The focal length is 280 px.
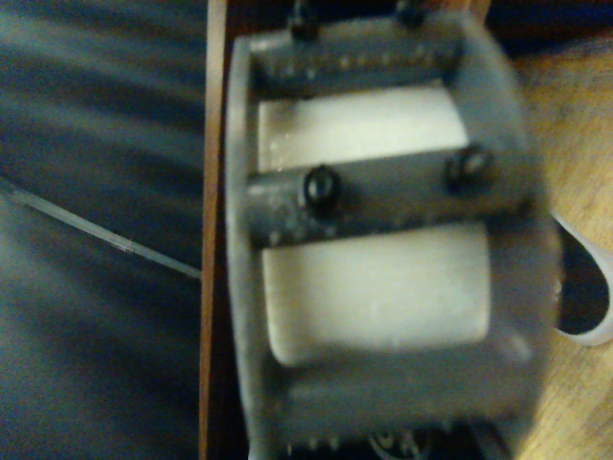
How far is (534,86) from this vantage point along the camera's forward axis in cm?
20.6

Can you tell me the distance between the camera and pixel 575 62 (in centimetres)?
17.4

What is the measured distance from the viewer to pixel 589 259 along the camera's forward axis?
0.513 feet
